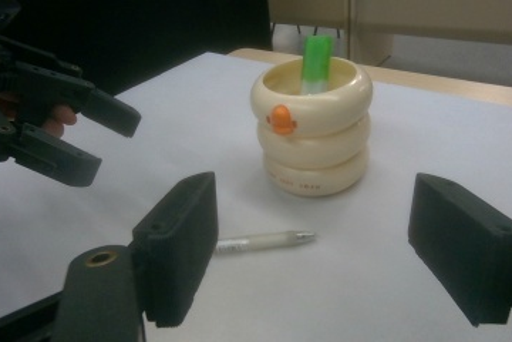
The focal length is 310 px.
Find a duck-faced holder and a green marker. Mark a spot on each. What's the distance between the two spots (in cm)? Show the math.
Duck-faced holder: at (313, 126), depth ≈ 22.9 cm
Green marker: at (317, 43), depth ≈ 26.5 cm
Offset in the image plane ≈ 7.7 cm
Depth offset = 26.5 − 22.9 = 3.6 cm
Straight-line distance = √(offset in the image plane² + depth offset²) = √(7.7² + 3.6²) = 8.5 cm
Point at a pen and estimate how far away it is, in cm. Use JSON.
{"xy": [251, 242], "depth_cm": 24.3}
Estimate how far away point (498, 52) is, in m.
2.109
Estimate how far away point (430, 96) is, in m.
0.402
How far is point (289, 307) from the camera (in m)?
0.208
